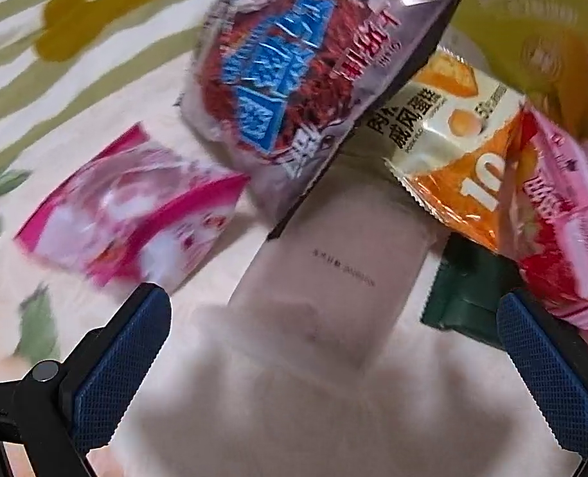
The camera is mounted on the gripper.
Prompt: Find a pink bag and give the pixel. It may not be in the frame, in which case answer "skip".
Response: <131, 221>

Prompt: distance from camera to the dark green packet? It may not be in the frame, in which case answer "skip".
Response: 0.187 metres.

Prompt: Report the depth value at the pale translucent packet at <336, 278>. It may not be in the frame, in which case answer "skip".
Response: 0.160 metres.

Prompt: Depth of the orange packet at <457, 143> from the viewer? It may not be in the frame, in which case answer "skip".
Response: 0.158 metres.

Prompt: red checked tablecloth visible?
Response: No.

